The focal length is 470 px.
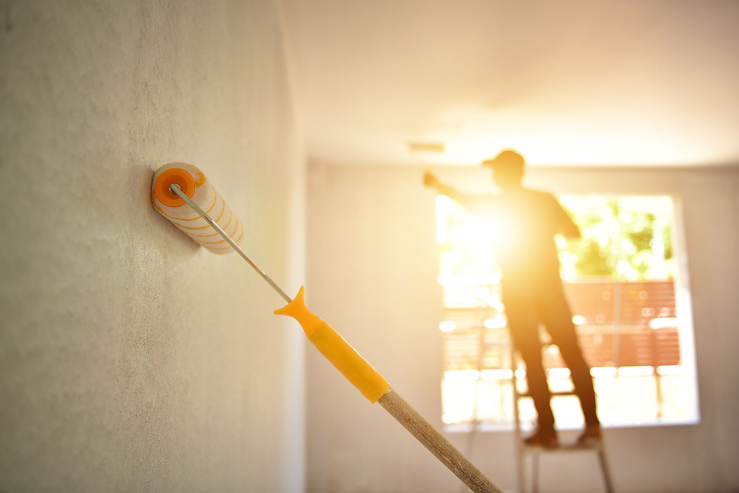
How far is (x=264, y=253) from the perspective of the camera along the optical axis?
1217mm

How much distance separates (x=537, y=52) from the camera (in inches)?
80.1

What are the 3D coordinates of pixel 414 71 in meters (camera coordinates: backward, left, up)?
(-2.22, -0.22, 0.83)

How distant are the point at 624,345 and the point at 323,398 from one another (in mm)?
2988

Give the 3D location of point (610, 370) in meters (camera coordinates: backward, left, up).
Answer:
(-4.63, -2.38, -1.23)

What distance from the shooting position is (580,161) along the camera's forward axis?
3840 millimetres

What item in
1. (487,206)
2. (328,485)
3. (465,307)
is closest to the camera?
(487,206)

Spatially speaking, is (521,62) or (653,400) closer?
(521,62)

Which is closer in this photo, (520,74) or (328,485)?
(520,74)

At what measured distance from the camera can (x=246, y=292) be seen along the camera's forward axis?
101cm

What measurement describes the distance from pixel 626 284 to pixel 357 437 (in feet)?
9.63

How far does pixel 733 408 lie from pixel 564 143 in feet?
8.73

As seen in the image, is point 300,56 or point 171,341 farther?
point 300,56

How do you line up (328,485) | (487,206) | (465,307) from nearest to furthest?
(487,206) → (328,485) → (465,307)

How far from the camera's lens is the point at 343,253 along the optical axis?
381 centimetres

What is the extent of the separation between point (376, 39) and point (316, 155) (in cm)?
175

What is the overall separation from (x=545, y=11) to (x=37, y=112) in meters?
1.85

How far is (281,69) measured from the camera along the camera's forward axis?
68.2 inches

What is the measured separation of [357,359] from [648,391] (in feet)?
17.5

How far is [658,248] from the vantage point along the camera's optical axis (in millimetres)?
10086

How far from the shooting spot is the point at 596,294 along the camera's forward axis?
15.5 feet

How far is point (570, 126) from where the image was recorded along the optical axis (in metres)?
3.00

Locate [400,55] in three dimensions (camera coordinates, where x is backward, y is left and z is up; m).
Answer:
(-2.06, -0.14, 0.84)
